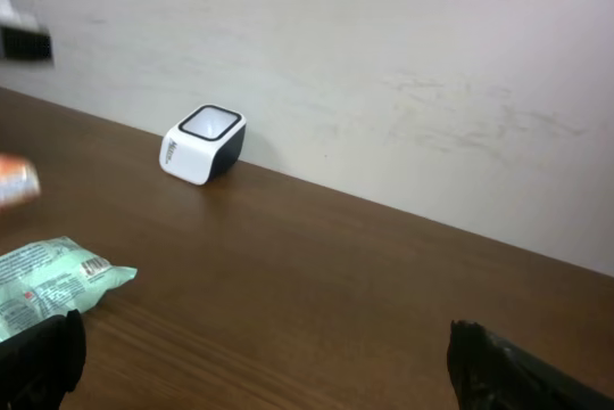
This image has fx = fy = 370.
the teal packet lateral position vs fingertips: Left by 6.3 inches
forward distance from the gripper tips along the gripper's axis to the teal packet: 6.1 inches
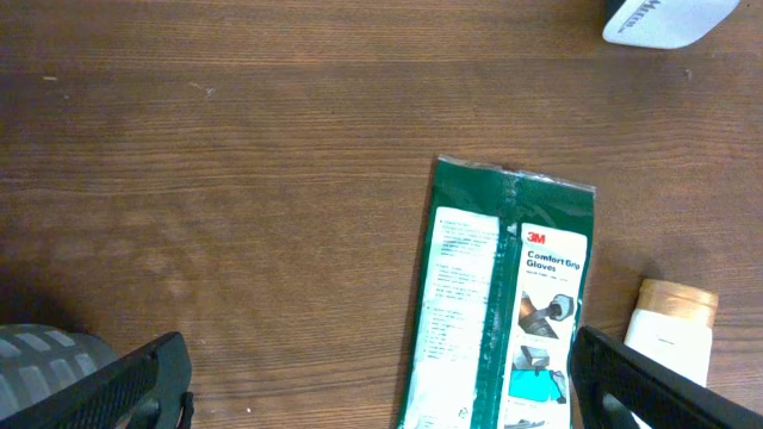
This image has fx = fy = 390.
the teal packet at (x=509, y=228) lateral position vs fingertips: Right by 4.1 inches
forward distance from the gripper tips along the gripper's axis to the teal packet: 8.2 inches
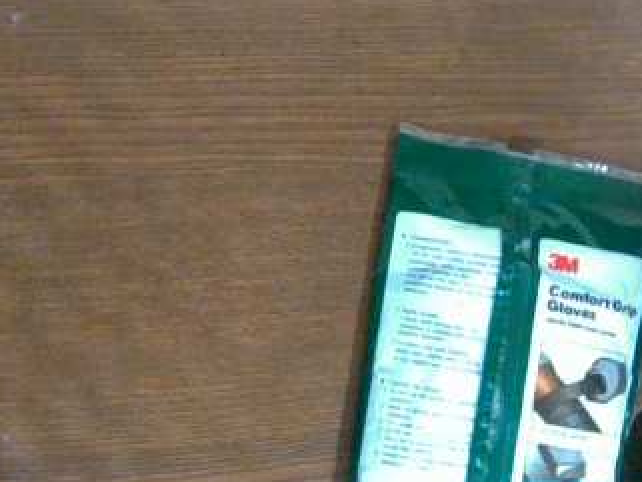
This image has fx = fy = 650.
the teal packet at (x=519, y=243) lateral position vs fingertips: Right by 4.1 inches
forward distance from the gripper tips along the gripper's axis to the teal packet: 8.3 inches
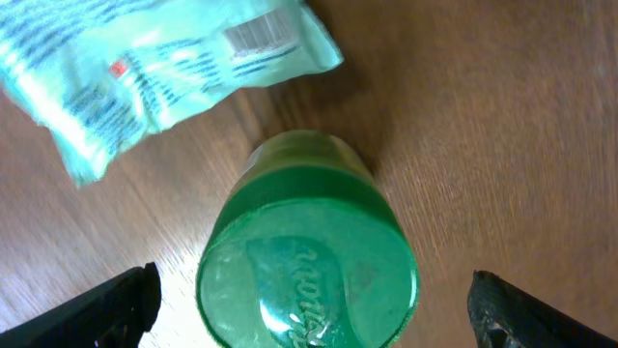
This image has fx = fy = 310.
the teal packet at (x=117, y=67) lateral position vs fingertips: Left by 2.8 inches
forward distance from the gripper tips along the gripper's axis to the teal packet at (x=117, y=67): 2.0 inches
